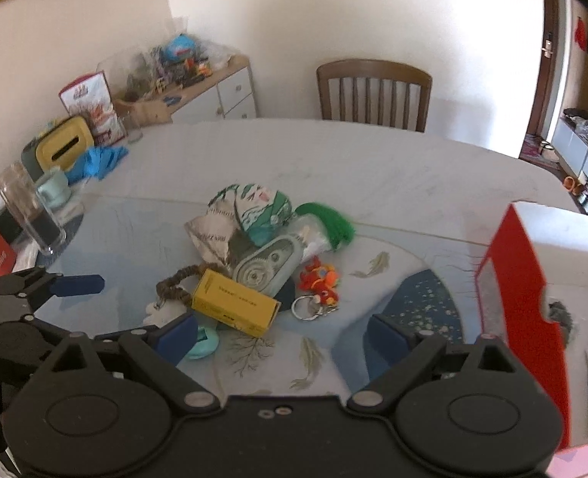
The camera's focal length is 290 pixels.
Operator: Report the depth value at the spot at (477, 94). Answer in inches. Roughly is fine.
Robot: 35
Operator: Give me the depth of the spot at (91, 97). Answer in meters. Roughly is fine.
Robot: 0.56
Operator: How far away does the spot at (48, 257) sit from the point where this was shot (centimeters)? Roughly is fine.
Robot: 37
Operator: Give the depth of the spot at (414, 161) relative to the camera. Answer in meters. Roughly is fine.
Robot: 0.44
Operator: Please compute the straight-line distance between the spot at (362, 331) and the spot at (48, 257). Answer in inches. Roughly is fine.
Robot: 20
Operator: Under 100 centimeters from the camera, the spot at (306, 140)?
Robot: yep
